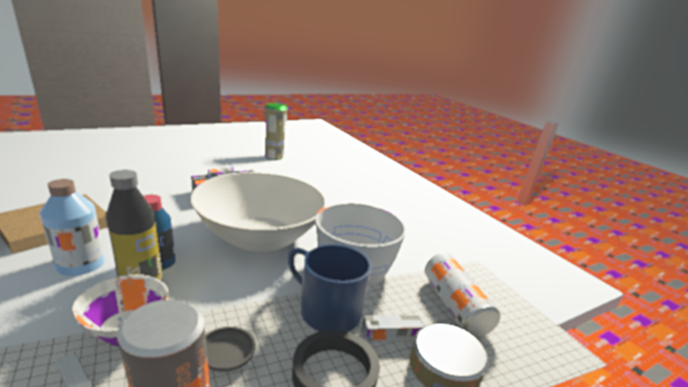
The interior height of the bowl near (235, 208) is 0.069 meters.
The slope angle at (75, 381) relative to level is 1°.
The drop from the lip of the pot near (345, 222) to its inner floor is 0.076 meters.
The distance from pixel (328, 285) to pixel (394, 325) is 0.101 meters.
